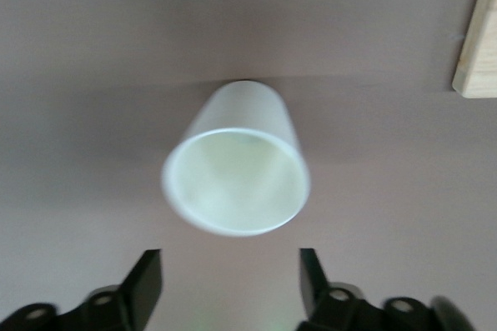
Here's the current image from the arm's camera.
How far left or right should I steer the arm to line up with the cup?
Answer:
From here, 0.005 m to the left.
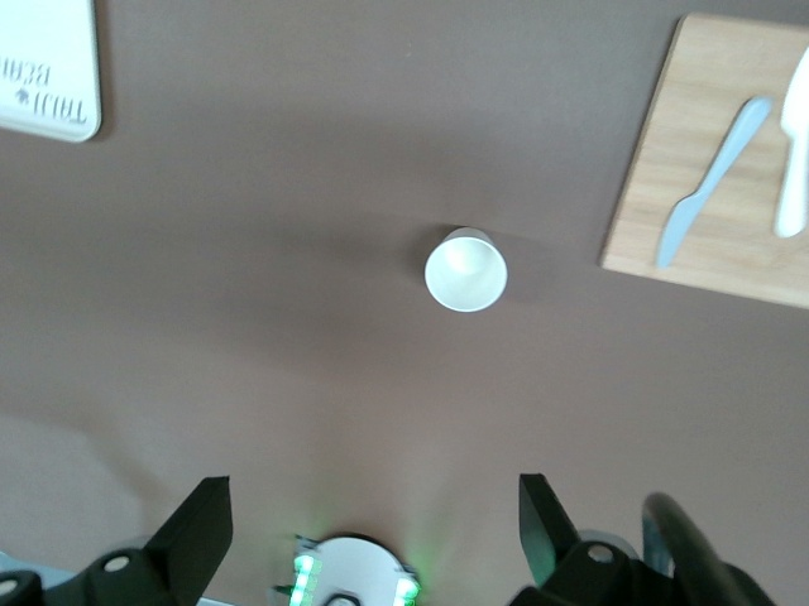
How far left or right should I steer the arm to line up with the cup?
Answer:
From here, 0.071 m to the right.
